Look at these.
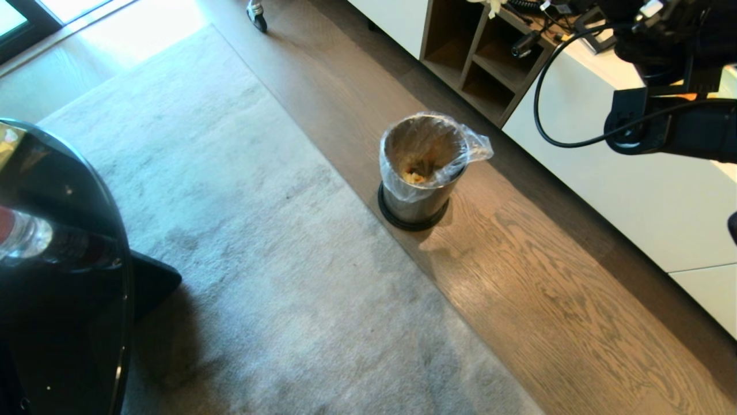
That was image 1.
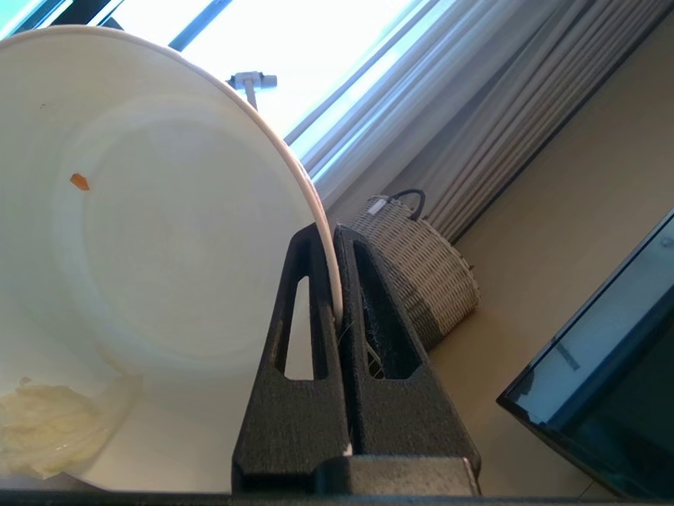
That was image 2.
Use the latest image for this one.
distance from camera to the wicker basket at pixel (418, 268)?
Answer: 4.2 ft
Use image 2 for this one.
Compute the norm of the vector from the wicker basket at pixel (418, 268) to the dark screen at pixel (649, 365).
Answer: 1.9 ft
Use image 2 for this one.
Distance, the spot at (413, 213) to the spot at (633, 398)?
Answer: 2.3 ft
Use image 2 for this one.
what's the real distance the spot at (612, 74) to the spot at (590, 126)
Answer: 1.0 ft
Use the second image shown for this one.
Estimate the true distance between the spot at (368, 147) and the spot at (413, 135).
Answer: 0.6 ft
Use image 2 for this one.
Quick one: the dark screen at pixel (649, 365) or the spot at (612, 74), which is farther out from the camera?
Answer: The spot at (612, 74)
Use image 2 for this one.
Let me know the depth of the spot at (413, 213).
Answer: 4.3 ft
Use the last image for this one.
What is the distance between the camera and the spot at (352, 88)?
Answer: 5.5 ft
